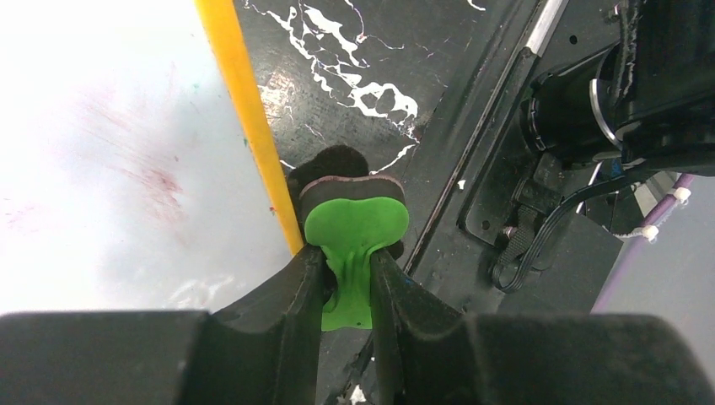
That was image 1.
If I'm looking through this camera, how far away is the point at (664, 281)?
26.0cm
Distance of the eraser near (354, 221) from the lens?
12.0cm
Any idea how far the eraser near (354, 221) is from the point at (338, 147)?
11.3cm
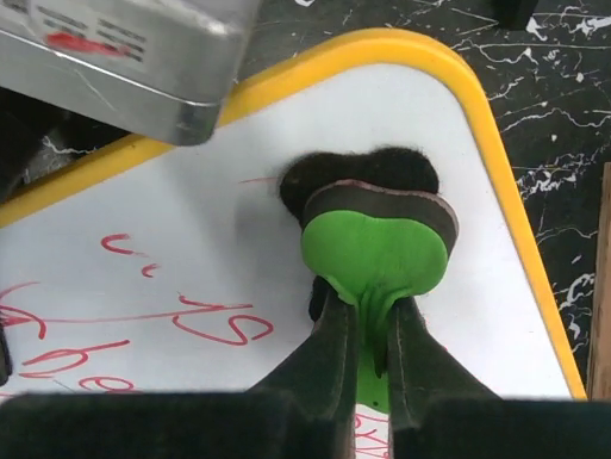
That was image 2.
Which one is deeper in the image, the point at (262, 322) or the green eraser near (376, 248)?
the point at (262, 322)
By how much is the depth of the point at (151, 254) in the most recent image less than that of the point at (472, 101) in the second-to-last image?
9.0cm
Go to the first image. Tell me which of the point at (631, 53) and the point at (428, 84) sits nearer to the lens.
the point at (631, 53)
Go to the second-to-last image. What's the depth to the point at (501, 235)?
23.8cm
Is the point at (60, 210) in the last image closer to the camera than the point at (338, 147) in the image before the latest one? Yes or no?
yes
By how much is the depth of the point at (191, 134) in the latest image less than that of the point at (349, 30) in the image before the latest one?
14.0cm
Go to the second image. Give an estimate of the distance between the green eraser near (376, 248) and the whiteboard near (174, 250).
6.1cm
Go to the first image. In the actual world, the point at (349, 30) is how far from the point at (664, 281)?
28.3cm
